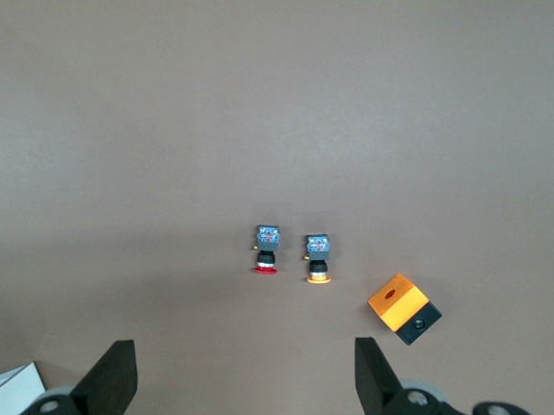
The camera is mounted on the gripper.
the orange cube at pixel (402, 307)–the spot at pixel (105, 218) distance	49.2 cm
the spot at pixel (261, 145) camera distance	60.5 cm
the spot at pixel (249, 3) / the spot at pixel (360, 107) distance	24.1 cm
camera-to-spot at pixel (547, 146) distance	61.1 cm
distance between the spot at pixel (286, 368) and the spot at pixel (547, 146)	56.8 cm
